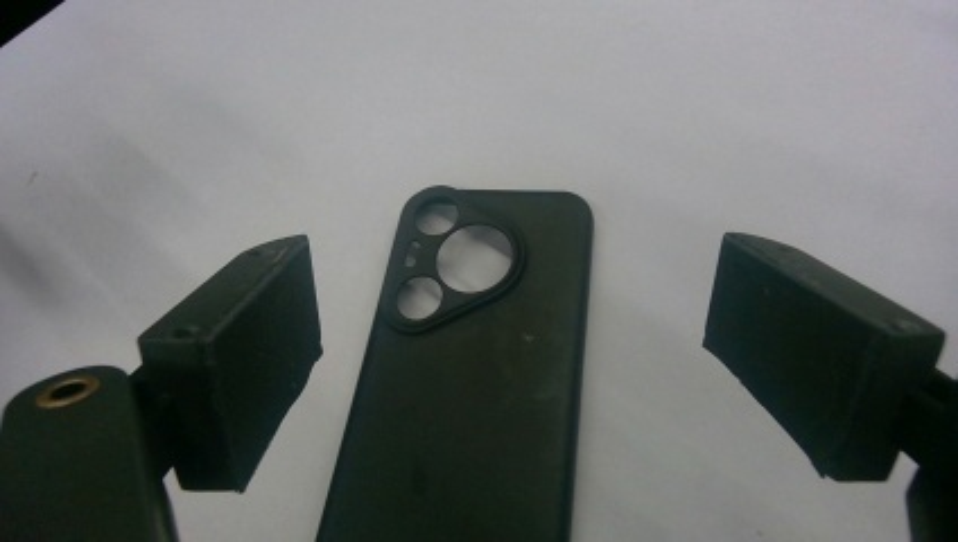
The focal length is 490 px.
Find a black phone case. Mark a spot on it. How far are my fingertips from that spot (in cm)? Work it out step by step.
Where the fingertips would meet: at (516, 308), depth ~ 11.2 cm
Black phone case: at (457, 459), depth ~ 15.2 cm
Forward = object depth - fingertip depth = 15.2 - 11.2 = 4.0 cm
Right of the fingertips ~ -1.5 cm
Down from the fingertips ~ 5.0 cm
Straight-line distance = sqrt(forward**2 + right**2 + down**2) = sqrt(4.0**2 + (-1.5)**2 + 5.0**2) = 6.6 cm
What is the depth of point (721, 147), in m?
0.192
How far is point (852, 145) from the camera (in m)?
0.180
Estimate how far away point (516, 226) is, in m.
0.185
